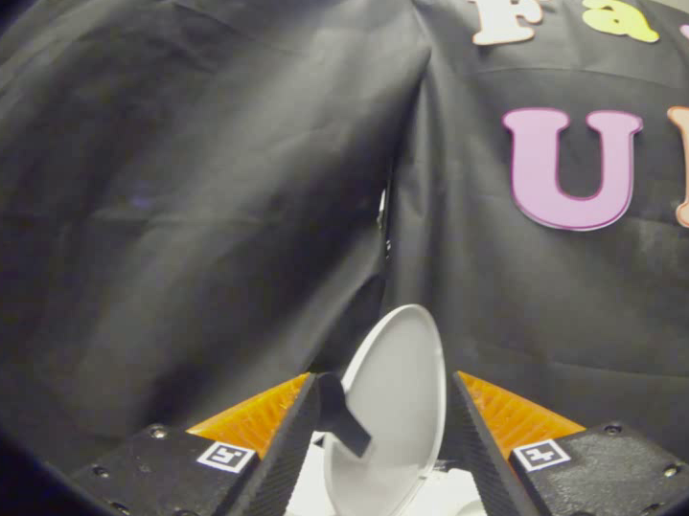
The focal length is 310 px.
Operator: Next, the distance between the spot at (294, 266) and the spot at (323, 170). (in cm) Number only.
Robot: 18.7
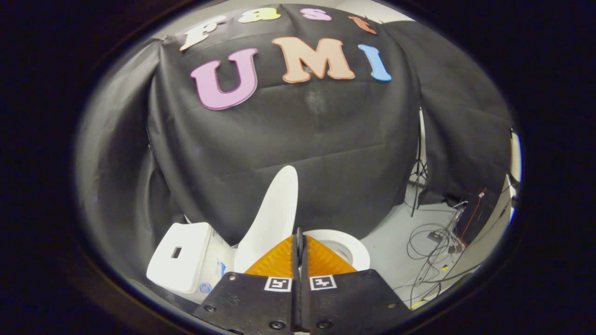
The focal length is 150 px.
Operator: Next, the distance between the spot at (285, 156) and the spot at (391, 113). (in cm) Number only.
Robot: 59.3
